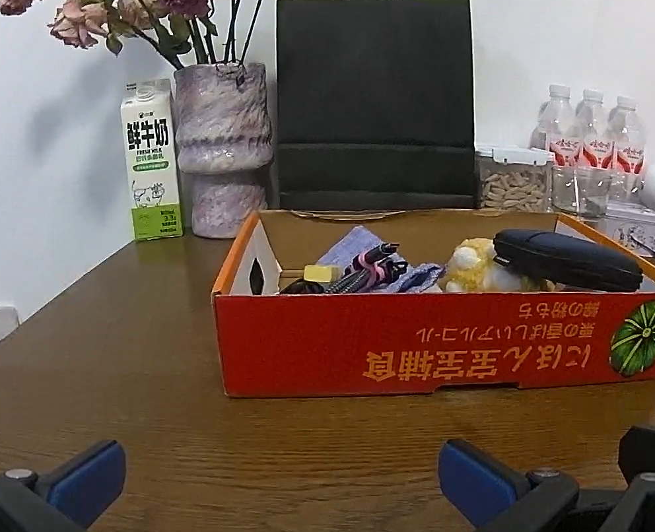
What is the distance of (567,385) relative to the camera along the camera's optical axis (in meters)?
0.307

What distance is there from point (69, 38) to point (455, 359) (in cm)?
54.2

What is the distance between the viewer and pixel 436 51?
0.584 m

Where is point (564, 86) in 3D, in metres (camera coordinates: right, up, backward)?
(0.361, 0.277, -0.651)

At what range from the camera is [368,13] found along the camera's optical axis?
23.02 inches

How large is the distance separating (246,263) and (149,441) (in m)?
0.161

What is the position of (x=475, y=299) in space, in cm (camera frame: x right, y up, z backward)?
(8.7, -1.8, -27.9)

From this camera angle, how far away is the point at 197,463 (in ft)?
0.797

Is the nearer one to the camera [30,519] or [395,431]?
[30,519]

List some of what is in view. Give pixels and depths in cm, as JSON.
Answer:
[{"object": "yellow plush toy", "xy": [474, 266], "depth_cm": 41.3}, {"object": "milk carton", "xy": [150, 163], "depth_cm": 66.5}, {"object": "brown wooden table", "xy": [220, 447], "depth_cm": 25.7}, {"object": "black paper bag", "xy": [376, 98], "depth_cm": 61.3}, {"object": "jar", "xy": [515, 181], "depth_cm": 63.1}, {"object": "red cardboard box", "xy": [445, 342], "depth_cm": 29.0}]

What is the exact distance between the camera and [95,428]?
26.9 cm

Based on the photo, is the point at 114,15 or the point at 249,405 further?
the point at 114,15

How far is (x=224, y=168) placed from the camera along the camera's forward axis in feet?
2.093

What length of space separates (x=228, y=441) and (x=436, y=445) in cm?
11.8

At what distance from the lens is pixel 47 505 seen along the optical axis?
0.071 m

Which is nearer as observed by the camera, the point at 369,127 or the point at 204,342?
the point at 204,342

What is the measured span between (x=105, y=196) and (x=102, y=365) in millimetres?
530

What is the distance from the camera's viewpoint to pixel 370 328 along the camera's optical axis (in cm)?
28.5
